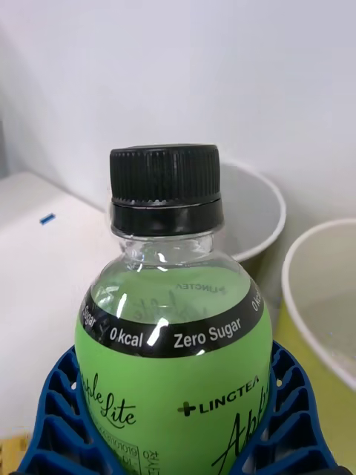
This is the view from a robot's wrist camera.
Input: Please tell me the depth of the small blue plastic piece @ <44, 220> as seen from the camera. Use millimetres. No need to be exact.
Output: 676
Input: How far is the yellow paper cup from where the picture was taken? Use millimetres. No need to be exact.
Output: 364
